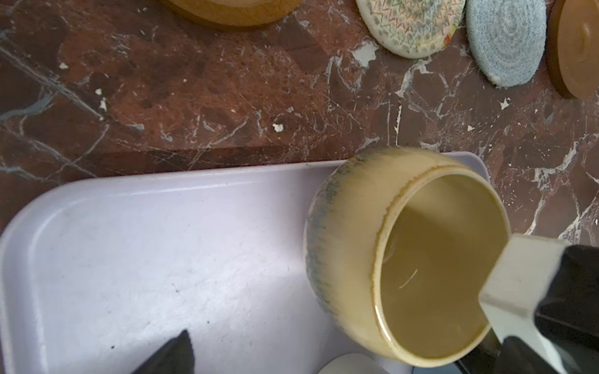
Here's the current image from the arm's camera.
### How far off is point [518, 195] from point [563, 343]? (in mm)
about 267 millimetres

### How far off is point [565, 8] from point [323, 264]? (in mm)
about 338 millimetres

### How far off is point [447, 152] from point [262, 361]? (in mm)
about 191 millimetres

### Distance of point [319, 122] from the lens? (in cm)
about 21.1 centimetres

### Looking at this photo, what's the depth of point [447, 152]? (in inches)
about 9.8 inches

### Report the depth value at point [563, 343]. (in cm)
about 8.5 centimetres

